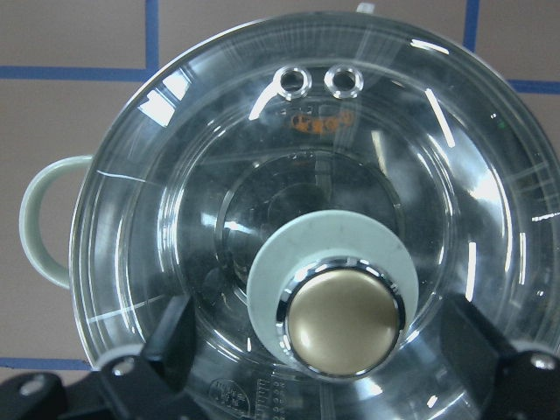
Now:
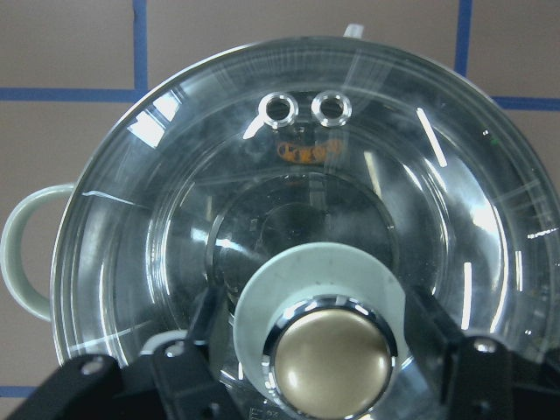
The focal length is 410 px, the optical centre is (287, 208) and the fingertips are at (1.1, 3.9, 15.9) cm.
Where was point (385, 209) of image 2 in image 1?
[391, 188]
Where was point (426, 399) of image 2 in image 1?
[431, 369]
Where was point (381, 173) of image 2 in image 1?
[388, 152]
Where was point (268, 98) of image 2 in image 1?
[282, 70]
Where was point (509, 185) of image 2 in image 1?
[517, 166]
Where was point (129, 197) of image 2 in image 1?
[142, 175]
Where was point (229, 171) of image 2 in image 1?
[239, 150]
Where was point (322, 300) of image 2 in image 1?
[334, 261]
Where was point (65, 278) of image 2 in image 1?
[82, 251]
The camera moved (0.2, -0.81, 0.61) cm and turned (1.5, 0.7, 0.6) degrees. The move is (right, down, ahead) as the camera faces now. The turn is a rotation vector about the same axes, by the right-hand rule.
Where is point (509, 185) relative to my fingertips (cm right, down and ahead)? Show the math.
Match in image 1: (517, 166)
Lens distortion: small, but the point shifts too little to triangulate reliably
Estimated depth ≈ 18.9 cm
Right of the camera = (x - centre x) * depth / focal length = (509 - 287) * 18.9 / 410 = 10.2 cm
Down from the camera = (y - centre y) * depth / focal length = (185 - 208) * 18.9 / 410 = -1.1 cm
From the fingertips = (right, down, depth) - fingertips = (10.2, -1.1, 18.9) - (1.1, 3.9, 15.9) = (9.1, -5.0, 3.0) cm
Would the fingertips close on that exact spot? no
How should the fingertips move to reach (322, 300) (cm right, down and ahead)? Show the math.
Match in image 1: (334, 261)
Lens distortion: small
With the camera's turn undone = (334, 261) rotated by (-1.5, -0.7, -0.6) degrees = (330, 271)
Parallax in y = 271 - 300 = -29 px
Pixels from centre = 271 - 208 = 63 px
Depth = (focal length * move down - pixels from centre * move ahead) / parallax = (410 * (-0.81) - 63 * 0.61) / (-29) = (-332.1 - 38.43) / (-29) = -370.53 / (-29) = 12.8 cm
Right of the camera = (x - centre x) * depth / focal length = (322 - 287) * 12.8 / 410 = 1.1 cm
Down from the camera = (y - centre y) * depth / focal length = (300 - 208) * 12.8 / 410 = 2.9 cm
From the fingertips = (right, down, depth) - fingertips = (1.1, 2.9, 12.8) - (1.1, 3.9, 15.9) = (0.0, -1.0, -3.1) cm
Would the fingertips close on that exact spot? maybe
